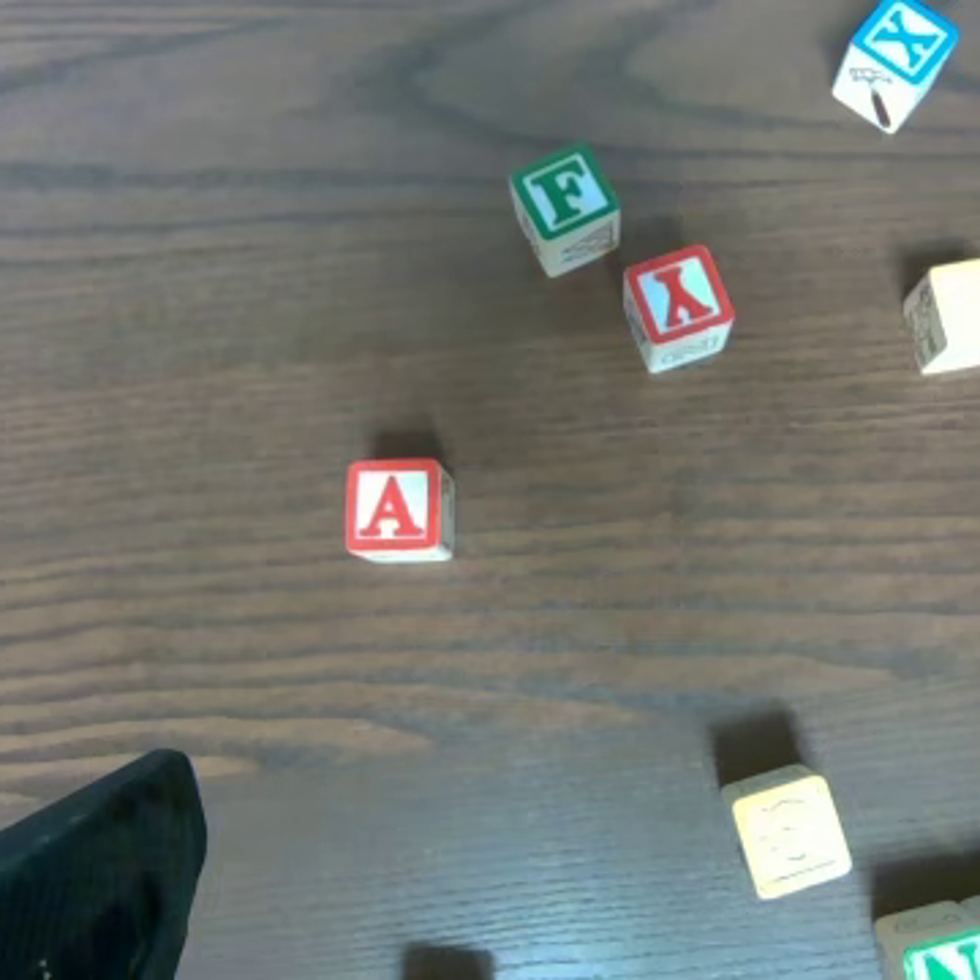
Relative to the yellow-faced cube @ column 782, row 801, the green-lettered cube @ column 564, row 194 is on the left in the image.
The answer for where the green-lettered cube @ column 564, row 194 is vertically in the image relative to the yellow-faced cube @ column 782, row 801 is up.
